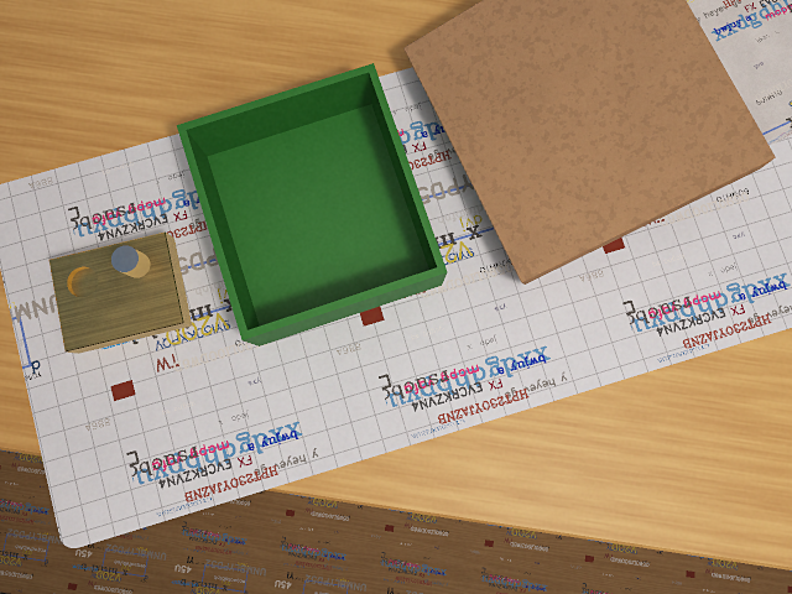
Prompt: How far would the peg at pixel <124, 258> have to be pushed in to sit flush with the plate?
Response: 18 mm

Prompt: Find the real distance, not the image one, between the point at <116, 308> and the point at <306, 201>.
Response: 131 mm

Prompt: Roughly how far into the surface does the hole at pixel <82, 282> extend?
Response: 5 mm

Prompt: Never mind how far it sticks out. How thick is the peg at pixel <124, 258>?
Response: 16 mm

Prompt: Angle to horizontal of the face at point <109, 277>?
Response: 0°

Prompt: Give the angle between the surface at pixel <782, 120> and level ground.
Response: 0°

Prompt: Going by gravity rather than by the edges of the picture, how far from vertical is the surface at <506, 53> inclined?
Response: 74°

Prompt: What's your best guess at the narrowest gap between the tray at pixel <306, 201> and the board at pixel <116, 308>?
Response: 31 mm

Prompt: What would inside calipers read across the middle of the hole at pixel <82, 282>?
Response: 19 mm

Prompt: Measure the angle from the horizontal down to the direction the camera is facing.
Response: 82°

